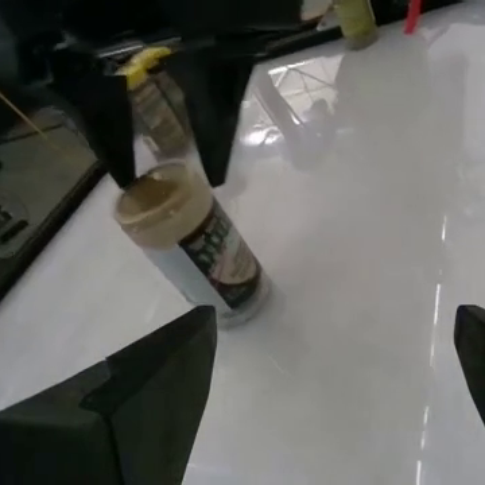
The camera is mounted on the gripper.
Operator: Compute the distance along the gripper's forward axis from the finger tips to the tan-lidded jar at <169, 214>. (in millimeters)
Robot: 146 mm
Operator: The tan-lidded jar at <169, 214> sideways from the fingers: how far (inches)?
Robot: 3.3 in left
